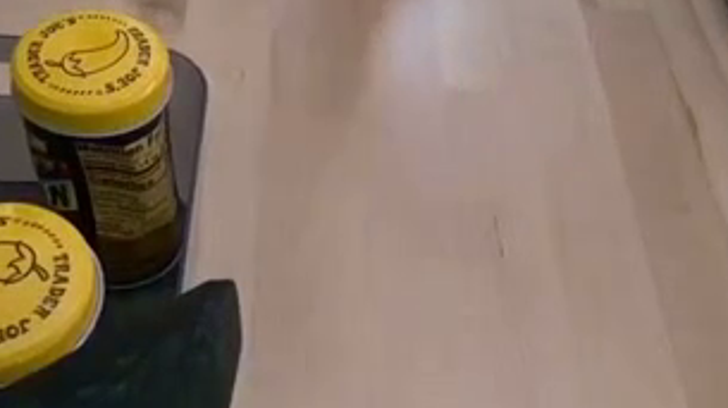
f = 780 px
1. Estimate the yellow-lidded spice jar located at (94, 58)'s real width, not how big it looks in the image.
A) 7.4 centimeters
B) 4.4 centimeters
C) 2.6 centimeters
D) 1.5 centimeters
B) 4.4 centimeters
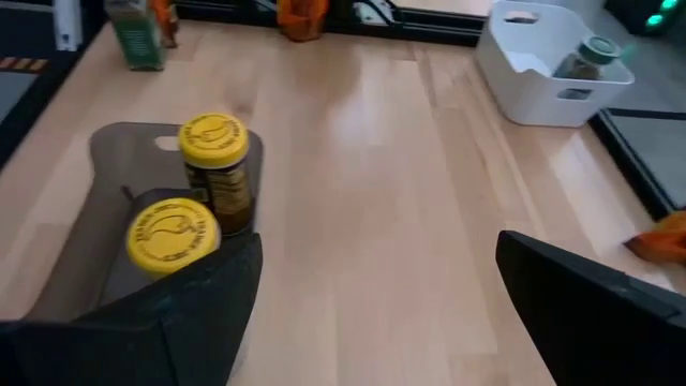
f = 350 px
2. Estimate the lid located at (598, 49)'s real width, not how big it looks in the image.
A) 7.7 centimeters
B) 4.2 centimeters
B) 4.2 centimeters
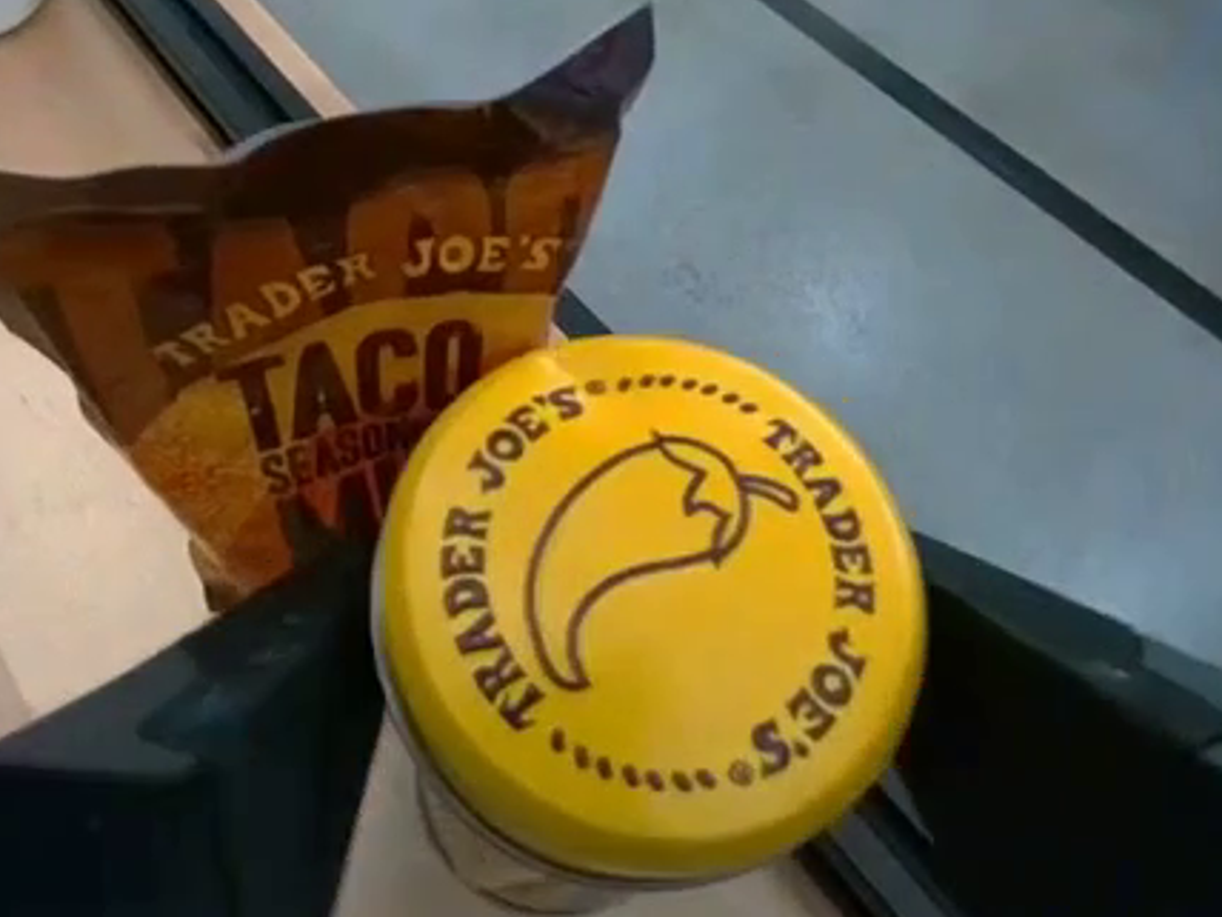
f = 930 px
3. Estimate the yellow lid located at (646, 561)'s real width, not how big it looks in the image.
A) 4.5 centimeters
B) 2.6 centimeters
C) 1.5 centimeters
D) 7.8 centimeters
A) 4.5 centimeters
